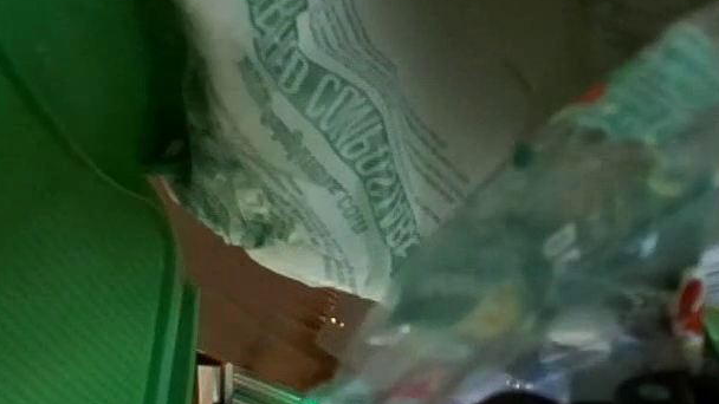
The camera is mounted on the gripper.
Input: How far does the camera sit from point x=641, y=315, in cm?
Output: 14.7
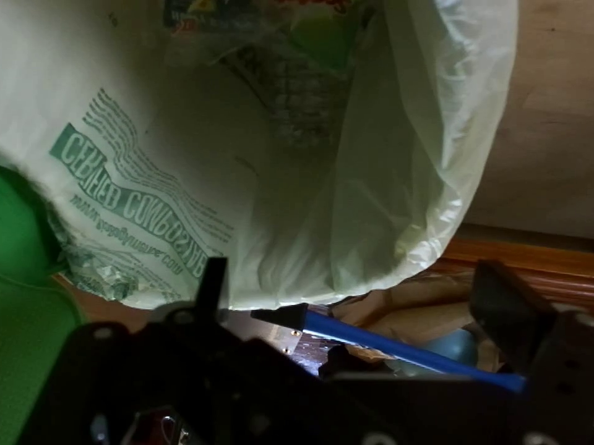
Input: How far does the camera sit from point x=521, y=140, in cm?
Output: 43.4
